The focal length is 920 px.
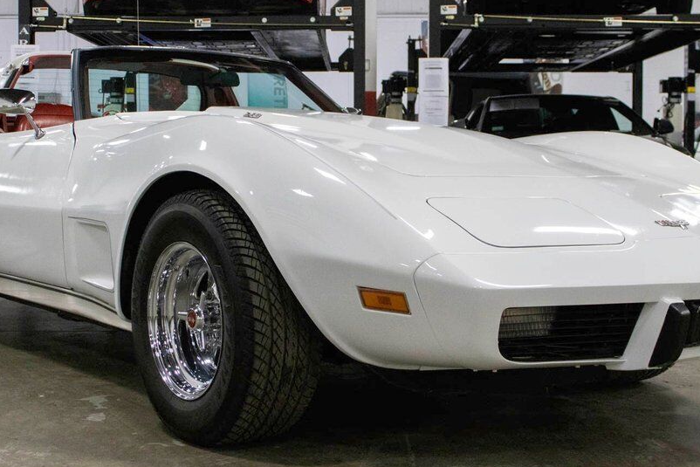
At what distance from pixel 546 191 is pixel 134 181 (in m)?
1.14

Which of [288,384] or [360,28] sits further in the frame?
[360,28]

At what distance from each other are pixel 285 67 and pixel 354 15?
115 inches

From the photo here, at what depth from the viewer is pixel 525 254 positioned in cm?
201

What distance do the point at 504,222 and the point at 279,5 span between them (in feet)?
15.3

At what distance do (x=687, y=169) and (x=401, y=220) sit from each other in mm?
1451

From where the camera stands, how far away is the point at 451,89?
10309mm

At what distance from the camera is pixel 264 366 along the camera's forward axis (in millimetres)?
2188

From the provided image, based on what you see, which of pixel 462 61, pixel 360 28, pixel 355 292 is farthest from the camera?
pixel 462 61

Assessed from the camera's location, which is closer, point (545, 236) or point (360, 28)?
point (545, 236)

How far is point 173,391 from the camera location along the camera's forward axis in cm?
249

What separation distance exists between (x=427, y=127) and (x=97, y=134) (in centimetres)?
104

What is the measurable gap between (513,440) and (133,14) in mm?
5055

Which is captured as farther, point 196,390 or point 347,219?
point 196,390

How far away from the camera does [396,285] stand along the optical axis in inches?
78.6

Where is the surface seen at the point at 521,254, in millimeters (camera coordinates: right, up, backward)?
(375, -45, -2012)

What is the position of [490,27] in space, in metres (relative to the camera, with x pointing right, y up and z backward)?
(1.05, 1.55, -6.85)

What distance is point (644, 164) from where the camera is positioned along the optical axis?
3.08 metres

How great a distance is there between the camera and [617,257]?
6.82ft

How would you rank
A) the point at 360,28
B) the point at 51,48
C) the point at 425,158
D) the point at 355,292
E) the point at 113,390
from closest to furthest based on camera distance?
the point at 355,292, the point at 425,158, the point at 113,390, the point at 360,28, the point at 51,48

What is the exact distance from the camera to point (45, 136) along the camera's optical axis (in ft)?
10.2

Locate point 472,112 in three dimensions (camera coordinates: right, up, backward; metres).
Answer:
(1.06, 1.05, -7.89)

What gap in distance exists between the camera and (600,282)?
2.00 meters
